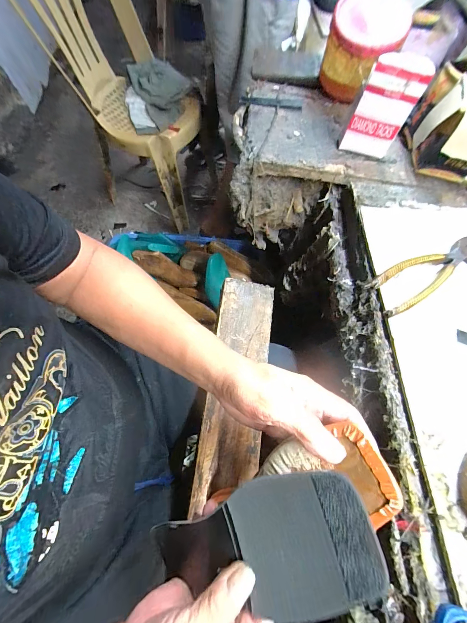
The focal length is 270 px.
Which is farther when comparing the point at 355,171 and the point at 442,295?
the point at 355,171

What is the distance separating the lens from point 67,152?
1.378m

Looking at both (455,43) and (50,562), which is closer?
(50,562)

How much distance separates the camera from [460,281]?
32.7 cm

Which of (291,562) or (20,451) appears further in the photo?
(20,451)

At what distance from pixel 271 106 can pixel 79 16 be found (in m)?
0.876

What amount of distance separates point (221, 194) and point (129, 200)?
0.440 meters

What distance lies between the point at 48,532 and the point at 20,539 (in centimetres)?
2.0

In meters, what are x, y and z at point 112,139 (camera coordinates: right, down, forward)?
(-0.396, -0.564, 0.889)

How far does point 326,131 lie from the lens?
18.41 inches

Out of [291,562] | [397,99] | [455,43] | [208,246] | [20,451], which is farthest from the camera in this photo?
[208,246]

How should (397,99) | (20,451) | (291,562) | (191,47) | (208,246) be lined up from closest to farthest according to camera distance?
1. (291,562)
2. (20,451)
3. (397,99)
4. (208,246)
5. (191,47)

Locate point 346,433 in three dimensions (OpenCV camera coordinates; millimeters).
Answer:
(94, 102, 226)

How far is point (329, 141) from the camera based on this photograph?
0.454 m

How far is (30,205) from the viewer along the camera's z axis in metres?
0.238

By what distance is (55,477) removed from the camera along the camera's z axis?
0.239 m

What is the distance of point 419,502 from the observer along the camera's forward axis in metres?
0.249

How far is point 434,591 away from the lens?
226 millimetres

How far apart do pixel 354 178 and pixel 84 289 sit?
0.418 m

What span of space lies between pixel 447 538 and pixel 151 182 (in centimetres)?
149.1

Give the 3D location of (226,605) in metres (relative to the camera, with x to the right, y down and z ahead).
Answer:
(-0.005, 0.211, 0.194)

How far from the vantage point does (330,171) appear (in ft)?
1.385

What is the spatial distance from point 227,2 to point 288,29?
16.5cm
